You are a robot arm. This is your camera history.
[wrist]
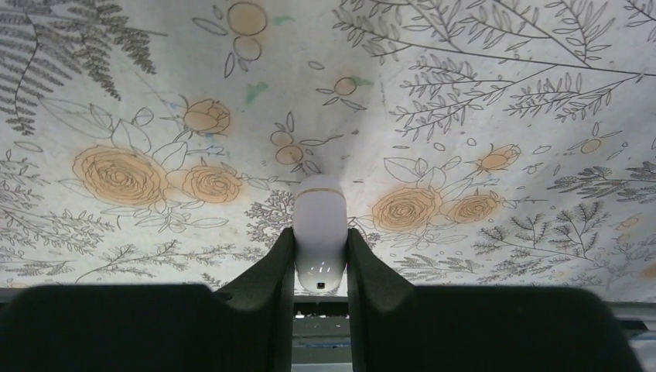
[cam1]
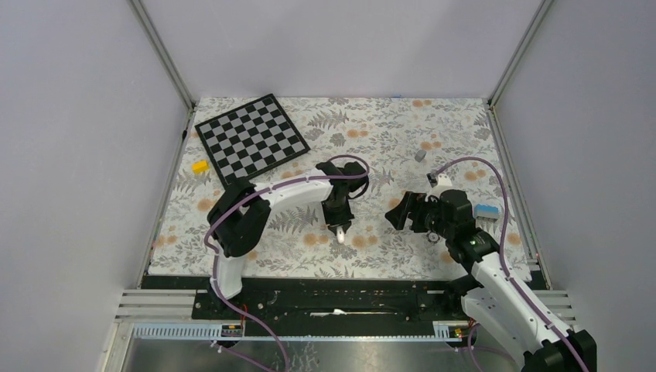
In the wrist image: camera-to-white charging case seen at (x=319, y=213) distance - 12.6 centimeters
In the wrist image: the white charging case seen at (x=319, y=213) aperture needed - 2.0 centimeters
